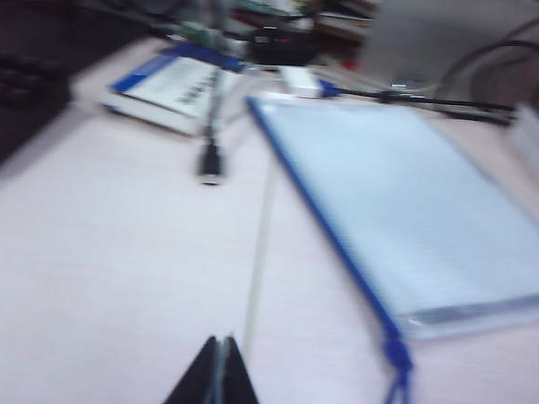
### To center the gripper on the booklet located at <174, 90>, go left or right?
Left.

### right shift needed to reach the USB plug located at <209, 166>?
Nope.

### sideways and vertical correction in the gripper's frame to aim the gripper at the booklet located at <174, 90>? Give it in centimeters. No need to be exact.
8 cm to the left, 5 cm down.

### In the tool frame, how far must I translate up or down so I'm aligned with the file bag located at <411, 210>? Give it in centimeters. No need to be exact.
13 cm down.

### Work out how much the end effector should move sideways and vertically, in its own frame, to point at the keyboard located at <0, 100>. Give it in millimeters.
195 mm to the left, 22 mm down.

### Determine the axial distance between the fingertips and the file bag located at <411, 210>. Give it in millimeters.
263 mm.

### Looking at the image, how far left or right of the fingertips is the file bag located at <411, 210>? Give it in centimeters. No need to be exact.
14 cm to the right.

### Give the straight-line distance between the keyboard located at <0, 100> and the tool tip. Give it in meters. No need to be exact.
0.32 m.

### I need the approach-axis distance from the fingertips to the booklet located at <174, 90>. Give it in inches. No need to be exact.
14 in.

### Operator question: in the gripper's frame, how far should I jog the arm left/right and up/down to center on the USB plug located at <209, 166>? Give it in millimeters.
38 mm to the left, 80 mm down.

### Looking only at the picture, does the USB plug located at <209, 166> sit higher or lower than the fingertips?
Higher.

